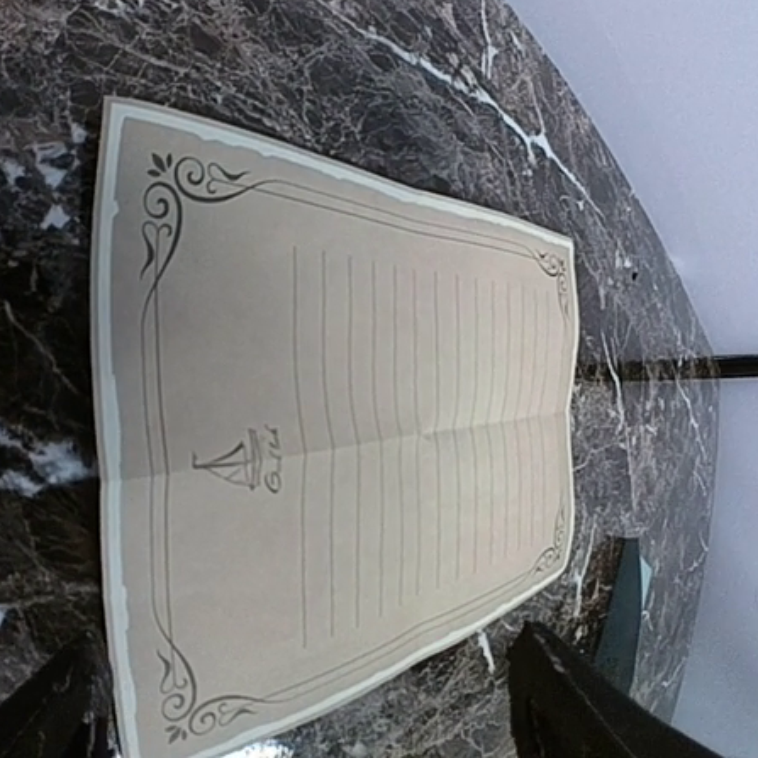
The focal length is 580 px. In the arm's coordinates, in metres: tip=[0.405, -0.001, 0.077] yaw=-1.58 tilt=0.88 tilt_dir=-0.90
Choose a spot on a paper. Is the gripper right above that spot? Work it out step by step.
Paper: at (338, 346)
Where the gripper would land: (146, 584)
Offset right in the picture ~ 0.069 m
Offset up in the picture ~ 0.064 m
Picture right, in the arm's axes = (cos(yaw), sin(yaw)) = (cos(-1.58), sin(-1.58)) = (-0.009, -1.000)
Picture up, in the arm's axes = (-sin(yaw), cos(yaw)) = (1.000, -0.009)
Move = offset right * picture right + offset up * picture up = 0.069 * (-0.009, -1.000) + 0.064 * (1.000, -0.009) = (0.063, -0.070) m
Goal = tip + move = (0.405, -0.001) + (0.063, -0.070) = (0.468, -0.071) m
Length of the move = sqrt(0.063**2 + (-0.070)**2) = 0.094 m
Lined up (within 0.02 m)? 0.094 >= 0.02, so no
